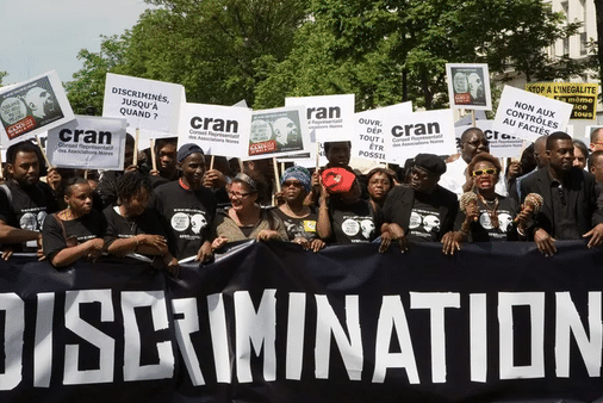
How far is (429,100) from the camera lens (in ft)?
111

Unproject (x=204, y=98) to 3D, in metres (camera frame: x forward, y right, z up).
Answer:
(57.05, -4.28, 4.55)

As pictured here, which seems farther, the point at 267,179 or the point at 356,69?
the point at 356,69

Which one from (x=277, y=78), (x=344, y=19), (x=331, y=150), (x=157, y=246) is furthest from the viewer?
(x=277, y=78)

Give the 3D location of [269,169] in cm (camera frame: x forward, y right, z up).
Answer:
(1183, -29, 29)

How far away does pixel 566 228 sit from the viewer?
9210mm

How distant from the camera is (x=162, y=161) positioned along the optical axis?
10.9m

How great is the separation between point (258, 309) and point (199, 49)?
4864 centimetres

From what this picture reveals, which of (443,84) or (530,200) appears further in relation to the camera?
(443,84)

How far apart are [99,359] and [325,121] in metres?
5.58

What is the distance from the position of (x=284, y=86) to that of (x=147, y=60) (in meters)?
12.8

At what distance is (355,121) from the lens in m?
13.8

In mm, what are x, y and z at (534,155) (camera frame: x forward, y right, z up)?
(11901, 2144, 422)

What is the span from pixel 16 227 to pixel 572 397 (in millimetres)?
3842

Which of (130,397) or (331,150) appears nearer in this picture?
(130,397)

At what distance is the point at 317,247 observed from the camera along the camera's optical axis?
27.7 feet

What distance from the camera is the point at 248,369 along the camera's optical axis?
8.34 meters

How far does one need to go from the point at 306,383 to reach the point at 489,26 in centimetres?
2538

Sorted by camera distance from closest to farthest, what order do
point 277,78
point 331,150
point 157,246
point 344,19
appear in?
point 157,246 < point 331,150 < point 344,19 < point 277,78

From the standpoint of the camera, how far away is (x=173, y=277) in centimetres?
839

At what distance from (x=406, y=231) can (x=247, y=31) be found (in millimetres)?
48637

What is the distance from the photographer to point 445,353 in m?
8.52

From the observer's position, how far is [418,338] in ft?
27.9
